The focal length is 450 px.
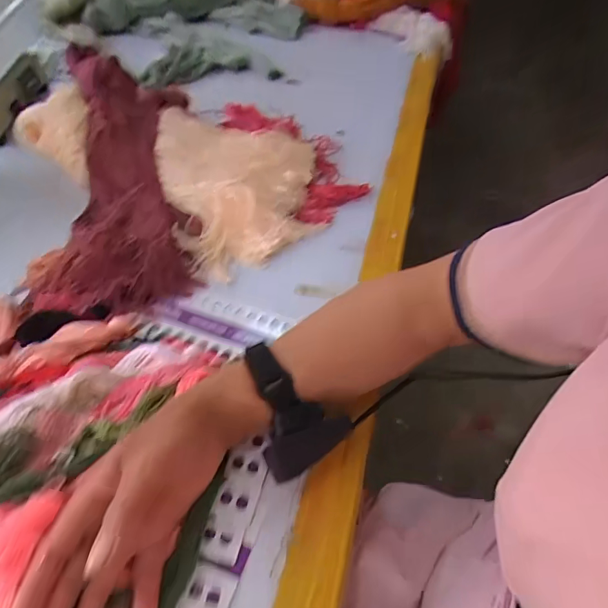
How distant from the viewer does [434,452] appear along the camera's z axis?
3.507ft

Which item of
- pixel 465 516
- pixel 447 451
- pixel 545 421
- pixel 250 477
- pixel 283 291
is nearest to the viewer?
pixel 545 421

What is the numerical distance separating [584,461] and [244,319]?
0.33 metres

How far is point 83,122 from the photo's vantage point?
1.886 ft

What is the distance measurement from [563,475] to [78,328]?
0.41 meters

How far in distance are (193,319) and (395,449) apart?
2.499 feet

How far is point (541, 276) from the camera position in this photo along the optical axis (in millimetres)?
272

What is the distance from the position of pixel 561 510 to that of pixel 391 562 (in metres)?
0.21

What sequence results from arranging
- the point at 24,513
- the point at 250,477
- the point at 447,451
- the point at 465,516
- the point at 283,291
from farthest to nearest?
the point at 447,451 > the point at 283,291 > the point at 465,516 > the point at 250,477 > the point at 24,513

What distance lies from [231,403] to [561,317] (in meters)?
0.23

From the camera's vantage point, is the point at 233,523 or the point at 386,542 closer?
the point at 233,523

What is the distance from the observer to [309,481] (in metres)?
0.36

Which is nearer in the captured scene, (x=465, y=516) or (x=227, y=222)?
(x=465, y=516)

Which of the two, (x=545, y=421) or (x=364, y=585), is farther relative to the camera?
(x=364, y=585)

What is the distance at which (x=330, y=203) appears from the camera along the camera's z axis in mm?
603

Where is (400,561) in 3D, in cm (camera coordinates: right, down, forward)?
(8.4, 22.3, 38.6)

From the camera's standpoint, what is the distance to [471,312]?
307 millimetres

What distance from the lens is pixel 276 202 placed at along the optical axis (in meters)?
0.58

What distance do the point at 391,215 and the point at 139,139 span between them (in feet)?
1.11

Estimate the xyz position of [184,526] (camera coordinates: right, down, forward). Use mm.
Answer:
(-90, 169, 339)

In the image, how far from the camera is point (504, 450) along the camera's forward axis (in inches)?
42.15

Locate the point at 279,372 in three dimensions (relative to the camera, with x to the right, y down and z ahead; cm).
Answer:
(-2.0, 5.3, 35.0)

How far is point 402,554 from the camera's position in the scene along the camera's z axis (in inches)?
15.33
